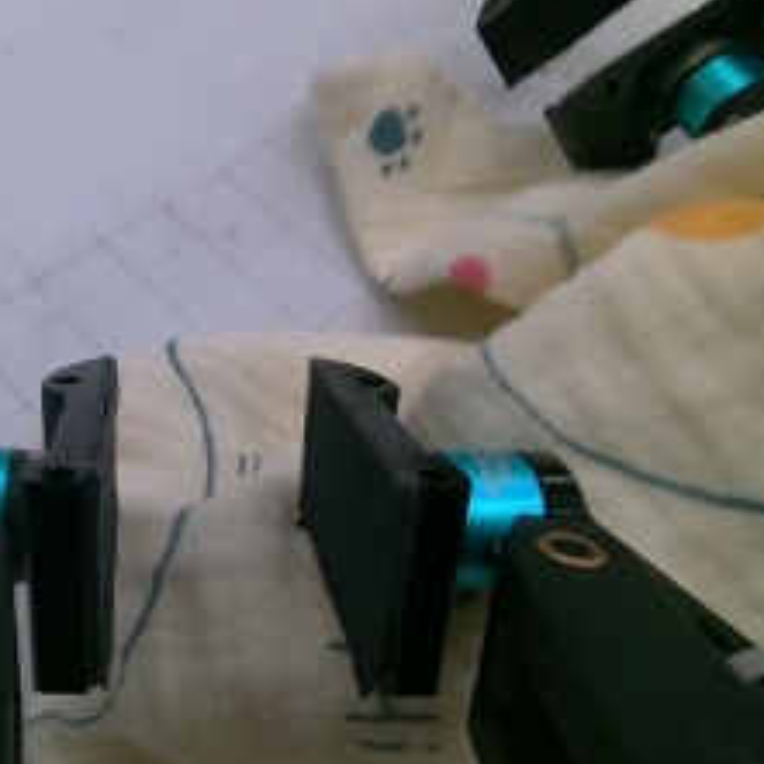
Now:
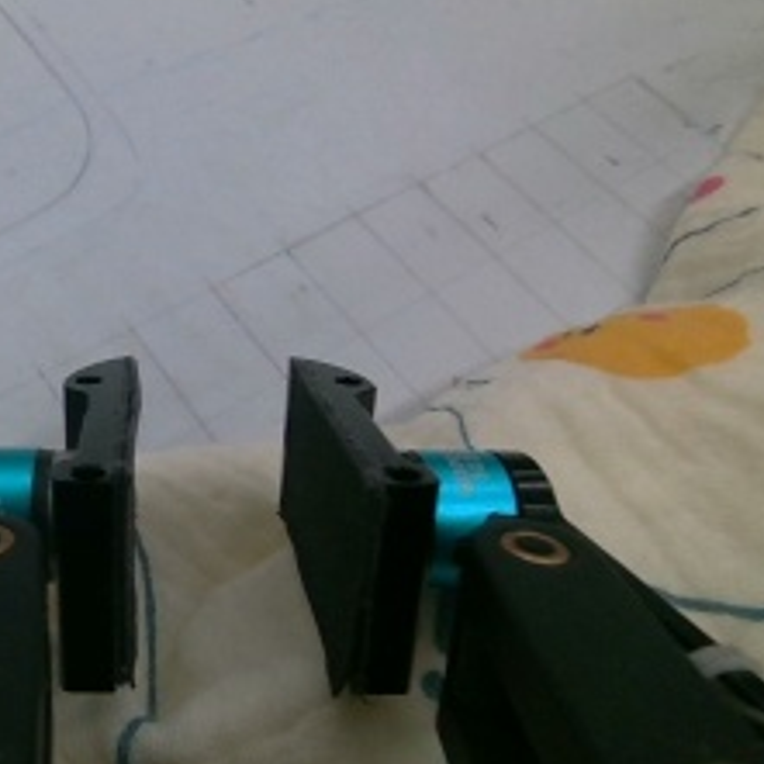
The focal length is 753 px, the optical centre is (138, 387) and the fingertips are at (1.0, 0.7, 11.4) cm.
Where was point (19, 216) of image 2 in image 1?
out of view
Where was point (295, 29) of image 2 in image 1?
[49, 70]
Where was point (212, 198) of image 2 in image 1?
out of view
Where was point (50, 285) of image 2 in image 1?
out of view
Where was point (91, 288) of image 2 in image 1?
out of view
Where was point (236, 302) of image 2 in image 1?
out of view
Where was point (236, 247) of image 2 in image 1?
out of view
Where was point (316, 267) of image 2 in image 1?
[61, 296]
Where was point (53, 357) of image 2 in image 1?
out of view
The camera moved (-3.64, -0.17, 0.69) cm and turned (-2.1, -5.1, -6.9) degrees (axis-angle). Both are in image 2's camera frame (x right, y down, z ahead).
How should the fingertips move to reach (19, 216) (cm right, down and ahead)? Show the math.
Match in image 1: out of view, so can't triangulate
Estimated depth ≈ 15.8 cm
Right of the camera = (x − centre x) × depth / focal length = (19 − 138) × 15.8 / 753 = -2.5 cm
Down from the camera = (y − centre y) × depth / focal length = (216 − 387) × 15.8 / 753 = -3.6 cm
Offset = (right, down, depth) − fingertips = (-2.5, -3.6, 15.8) − (1.0, 0.7, 11.4) = (-3.5, -4.3, 4.4) cm
If I closed now, would that point be between the fingertips? no
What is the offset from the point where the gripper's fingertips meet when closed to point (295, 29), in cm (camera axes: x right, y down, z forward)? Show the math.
Match in image 1: (49, 70)
Lens distortion: small
Corrected for the turn = (49, 70) rotated by (2.1, 5.1, 6.9) degrees = (156, 34)
Parallax in x = 156 − 295 = -139 px
Pixels from centre = 156 − 138 = 18 px
Depth = (focal length × move right − pixels from centre × move ahead) / parallax = (753 × (-3.64) − 18 × 0.69) / (-139) = (-2740.92 − 12.42) / (-139) = -2753.34 / (-139) = 19.8 cm
Right of the camera = (x − centre x) × depth / focal length = (295 − 138) × 19.8 / 753 = 4.1 cm
Down from the camera = (y − centre y) × depth / focal length = (29 − 387) × 19.8 / 753 = -9.4 cm
Offset = (right, down, depth) − fingertips = (4.1, -9.4, 19.8) − (1.0, 0.7, 11.4) = (3.1, -10.1, 8.4) cm
If I closed now, would that point be between the fingertips? no
